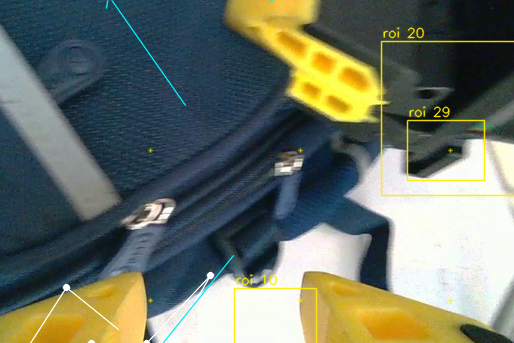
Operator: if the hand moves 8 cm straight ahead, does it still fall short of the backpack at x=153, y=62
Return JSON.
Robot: {"estimate": false}
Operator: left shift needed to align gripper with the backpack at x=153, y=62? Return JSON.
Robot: {"estimate": true}
